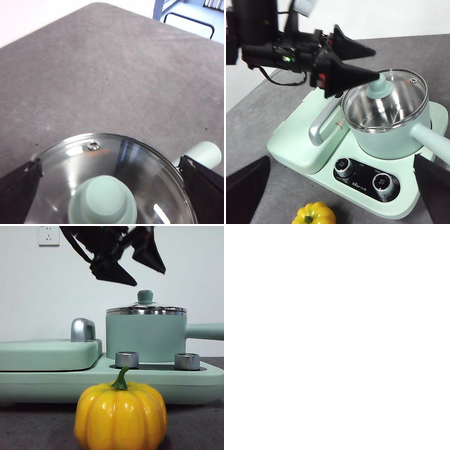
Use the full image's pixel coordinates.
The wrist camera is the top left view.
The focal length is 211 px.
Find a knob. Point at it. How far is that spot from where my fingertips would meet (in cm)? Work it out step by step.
Where the fingertips would meet: at (113, 163), depth ≈ 12.3 cm
Knob: at (102, 201), depth ≈ 13.4 cm
Ahead = object depth - fingertip depth = 13.4 - 12.3 = 1.1 cm
Right of the fingertips ≈ -0.7 cm
Down from the fingertips ≈ 2.7 cm
Straight-line distance = √(ahead² + right² + down²) = √(1.1² + (-0.7)² + 2.7²) = 3.0 cm
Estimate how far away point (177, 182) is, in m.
0.19
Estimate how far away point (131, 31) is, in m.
0.67
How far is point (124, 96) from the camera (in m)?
0.47
